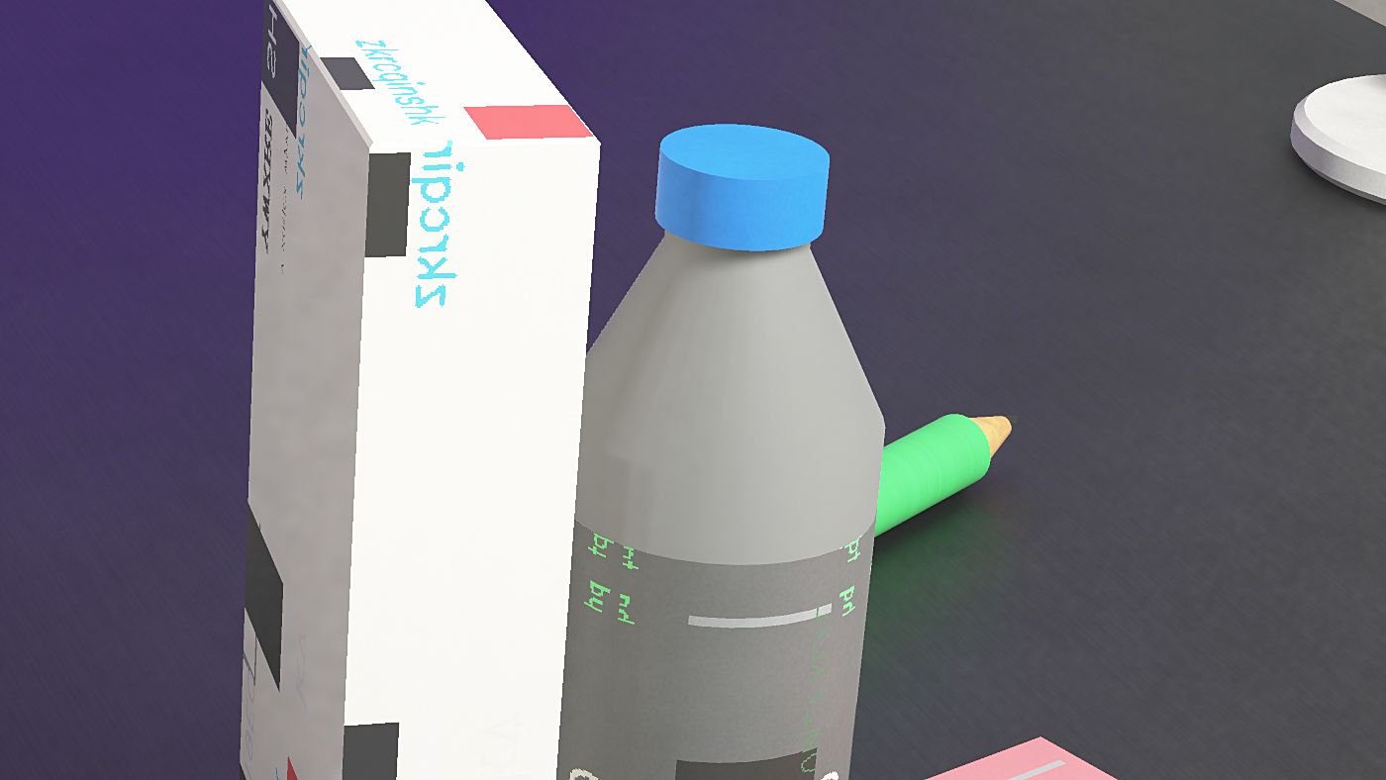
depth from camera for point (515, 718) 62.1 cm.
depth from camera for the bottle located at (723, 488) 62.5 cm.
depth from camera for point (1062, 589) 86.2 cm.
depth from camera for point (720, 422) 62.5 cm.
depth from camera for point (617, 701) 64.5 cm.
